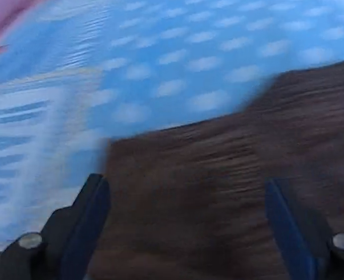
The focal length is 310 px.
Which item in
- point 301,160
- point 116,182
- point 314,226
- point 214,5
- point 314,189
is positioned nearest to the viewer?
point 314,226

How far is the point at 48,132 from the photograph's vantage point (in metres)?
0.337

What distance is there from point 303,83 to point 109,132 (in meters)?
0.198

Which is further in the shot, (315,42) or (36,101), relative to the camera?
(36,101)

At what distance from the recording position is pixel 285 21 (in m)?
0.380

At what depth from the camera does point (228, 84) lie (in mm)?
324

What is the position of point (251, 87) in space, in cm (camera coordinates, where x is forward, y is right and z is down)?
(31.0, 8.2, -5.4)

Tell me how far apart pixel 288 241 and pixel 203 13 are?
0.447m

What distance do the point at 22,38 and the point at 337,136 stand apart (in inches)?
27.11

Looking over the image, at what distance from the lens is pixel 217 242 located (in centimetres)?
19.6

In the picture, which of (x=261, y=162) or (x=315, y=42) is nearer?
(x=261, y=162)

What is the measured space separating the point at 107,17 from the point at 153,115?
0.346 metres

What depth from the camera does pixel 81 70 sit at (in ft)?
1.390

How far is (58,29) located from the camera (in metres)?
0.611

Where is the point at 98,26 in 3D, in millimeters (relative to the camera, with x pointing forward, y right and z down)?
(549, -142, -214)

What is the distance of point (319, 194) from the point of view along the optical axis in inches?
7.64

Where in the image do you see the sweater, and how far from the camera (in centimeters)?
(319, 186), 19.8 centimeters

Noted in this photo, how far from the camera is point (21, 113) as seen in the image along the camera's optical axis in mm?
385
